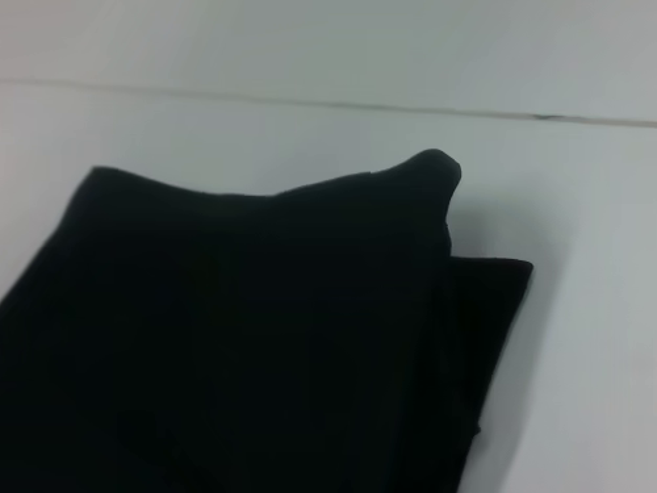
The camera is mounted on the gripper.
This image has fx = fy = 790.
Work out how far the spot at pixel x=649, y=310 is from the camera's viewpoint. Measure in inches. 13.4 inches
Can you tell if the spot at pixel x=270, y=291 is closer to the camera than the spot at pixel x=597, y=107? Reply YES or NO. YES
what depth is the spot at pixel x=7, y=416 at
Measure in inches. 13.8 inches
